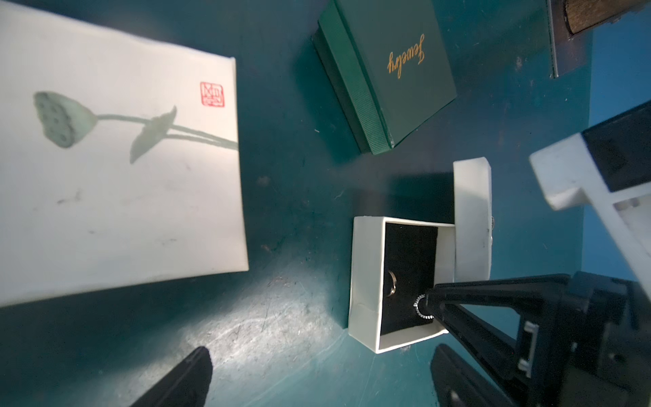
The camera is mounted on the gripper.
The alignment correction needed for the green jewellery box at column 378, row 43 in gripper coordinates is 3.4 centimeters to the right and 11.3 centimeters up.
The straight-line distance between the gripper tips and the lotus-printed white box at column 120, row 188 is 9.5 centimeters.
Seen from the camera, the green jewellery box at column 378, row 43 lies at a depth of 13.6 centimeters.
